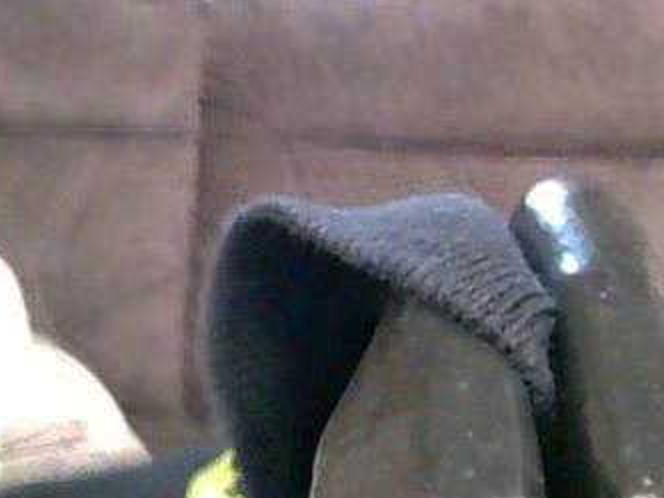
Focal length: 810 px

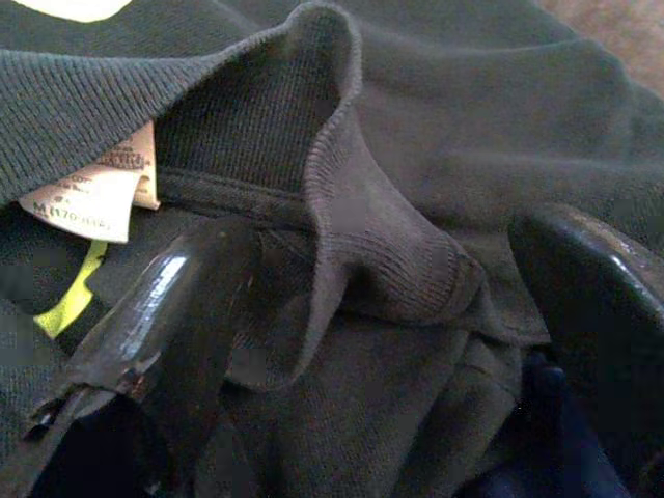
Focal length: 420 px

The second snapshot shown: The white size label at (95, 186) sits 10.1 centimeters from the camera.
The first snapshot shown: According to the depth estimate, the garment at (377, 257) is 7.0 centimeters from the camera.
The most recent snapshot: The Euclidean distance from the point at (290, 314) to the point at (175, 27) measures 8.9 centimeters.
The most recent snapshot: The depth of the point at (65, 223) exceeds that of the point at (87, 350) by 4.2 centimeters.
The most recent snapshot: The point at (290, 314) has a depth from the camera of 10.7 centimeters.
